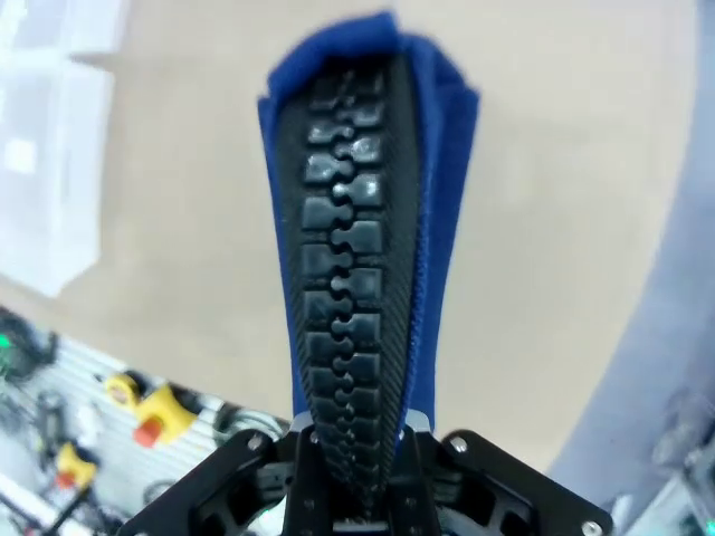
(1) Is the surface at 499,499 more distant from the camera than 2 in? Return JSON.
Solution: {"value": true}
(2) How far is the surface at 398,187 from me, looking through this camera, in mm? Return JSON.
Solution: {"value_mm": 65}
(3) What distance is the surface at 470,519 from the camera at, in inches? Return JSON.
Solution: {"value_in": 4}
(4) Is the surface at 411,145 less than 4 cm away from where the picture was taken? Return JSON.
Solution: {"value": false}
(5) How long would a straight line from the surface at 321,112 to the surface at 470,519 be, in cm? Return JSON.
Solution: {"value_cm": 11}
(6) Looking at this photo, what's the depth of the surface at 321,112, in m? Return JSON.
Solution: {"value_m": 0.06}
